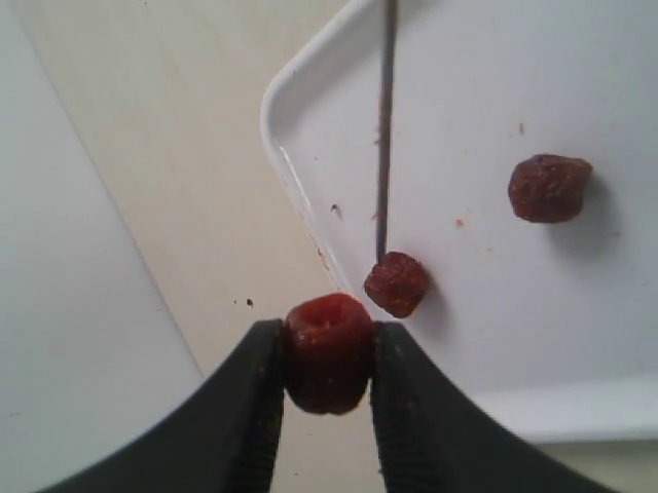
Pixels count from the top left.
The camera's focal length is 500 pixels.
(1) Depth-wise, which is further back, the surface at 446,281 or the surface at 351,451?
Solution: The surface at 351,451, I'd say.
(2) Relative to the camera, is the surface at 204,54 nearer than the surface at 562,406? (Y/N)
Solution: N
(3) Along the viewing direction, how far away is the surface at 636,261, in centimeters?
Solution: The depth is 17.4cm.
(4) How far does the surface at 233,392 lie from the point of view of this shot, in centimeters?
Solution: 8.7cm, roughly.
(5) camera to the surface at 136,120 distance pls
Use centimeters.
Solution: Its depth is about 35.6cm.
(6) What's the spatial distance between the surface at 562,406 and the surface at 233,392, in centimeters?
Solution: Approximately 18.1cm.
